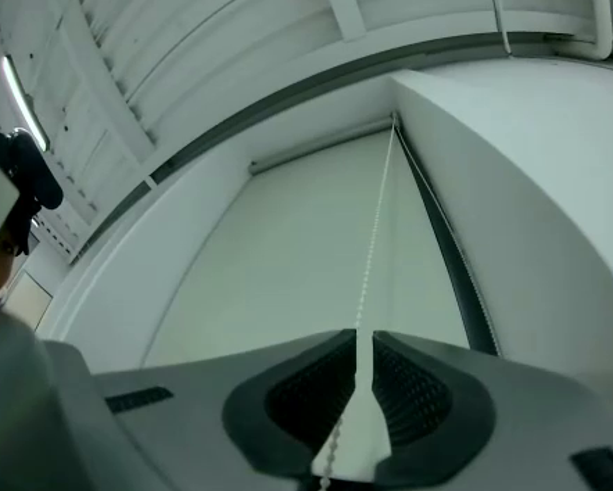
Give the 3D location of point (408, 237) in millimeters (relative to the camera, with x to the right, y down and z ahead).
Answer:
(201, -13, 383)

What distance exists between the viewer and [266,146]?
1081 mm

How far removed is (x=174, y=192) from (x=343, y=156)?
64.0cm

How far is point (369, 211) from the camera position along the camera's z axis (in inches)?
19.40

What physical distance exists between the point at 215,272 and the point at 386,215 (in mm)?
505

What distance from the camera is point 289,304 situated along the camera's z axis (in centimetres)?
42.5

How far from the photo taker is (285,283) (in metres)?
0.467

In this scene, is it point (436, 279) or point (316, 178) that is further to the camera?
point (316, 178)

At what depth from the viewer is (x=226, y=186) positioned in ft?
2.983

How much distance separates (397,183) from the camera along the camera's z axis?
1.690 feet

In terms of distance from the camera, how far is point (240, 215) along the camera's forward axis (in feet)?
2.655

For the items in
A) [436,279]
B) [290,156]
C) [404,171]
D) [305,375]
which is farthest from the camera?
[290,156]

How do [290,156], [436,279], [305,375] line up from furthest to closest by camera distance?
1. [290,156]
2. [436,279]
3. [305,375]

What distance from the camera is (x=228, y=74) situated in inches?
43.48

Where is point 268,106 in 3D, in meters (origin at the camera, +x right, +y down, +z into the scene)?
(-0.249, -0.777, 1.065)

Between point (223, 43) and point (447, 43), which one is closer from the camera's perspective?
point (447, 43)

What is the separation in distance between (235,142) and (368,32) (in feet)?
2.655

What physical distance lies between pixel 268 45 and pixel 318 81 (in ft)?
1.395

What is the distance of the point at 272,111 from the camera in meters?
1.008

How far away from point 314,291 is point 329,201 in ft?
0.954

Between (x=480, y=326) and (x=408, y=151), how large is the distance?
0.584 meters

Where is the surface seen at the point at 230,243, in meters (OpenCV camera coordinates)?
(-0.248, -0.004, 0.699)
